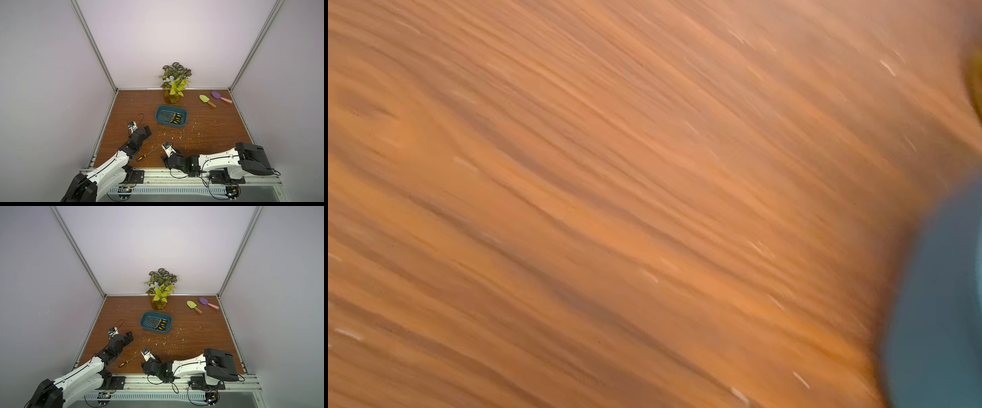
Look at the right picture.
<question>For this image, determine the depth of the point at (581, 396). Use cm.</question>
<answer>17.0 centimeters</answer>
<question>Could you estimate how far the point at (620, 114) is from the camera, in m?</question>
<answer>0.231 meters</answer>
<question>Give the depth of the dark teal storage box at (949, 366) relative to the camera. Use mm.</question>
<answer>178 millimeters</answer>
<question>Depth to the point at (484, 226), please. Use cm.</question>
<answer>18.4 centimeters</answer>
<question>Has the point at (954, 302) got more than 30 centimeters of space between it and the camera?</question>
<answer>no</answer>
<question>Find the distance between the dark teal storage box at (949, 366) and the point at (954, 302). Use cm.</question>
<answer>2.0 centimeters</answer>
